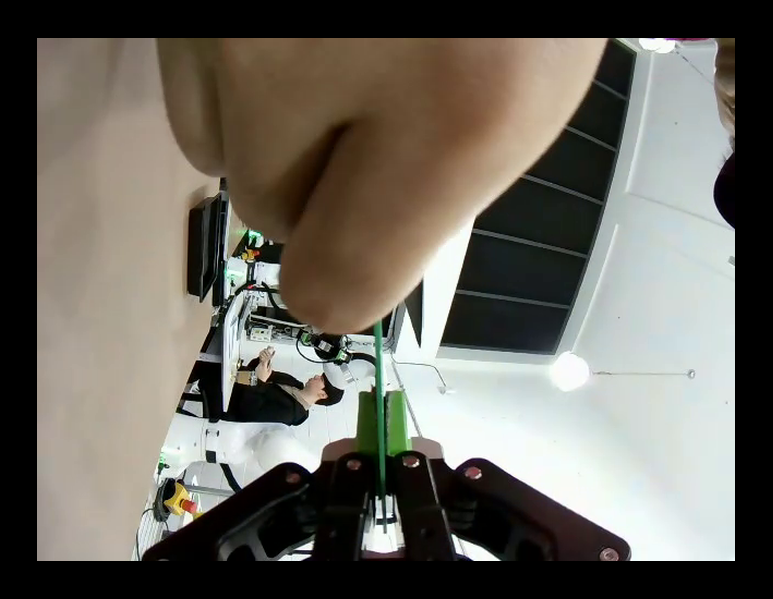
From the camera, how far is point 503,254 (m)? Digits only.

5.28

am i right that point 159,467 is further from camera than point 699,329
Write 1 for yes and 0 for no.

0

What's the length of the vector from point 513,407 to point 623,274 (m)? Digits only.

2.43

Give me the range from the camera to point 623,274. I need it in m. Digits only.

4.83

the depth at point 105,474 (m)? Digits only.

0.32

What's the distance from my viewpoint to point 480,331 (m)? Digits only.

5.76

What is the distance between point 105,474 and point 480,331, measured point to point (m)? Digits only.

5.71

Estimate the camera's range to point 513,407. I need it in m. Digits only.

4.90

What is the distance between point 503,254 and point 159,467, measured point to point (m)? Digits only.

5.10

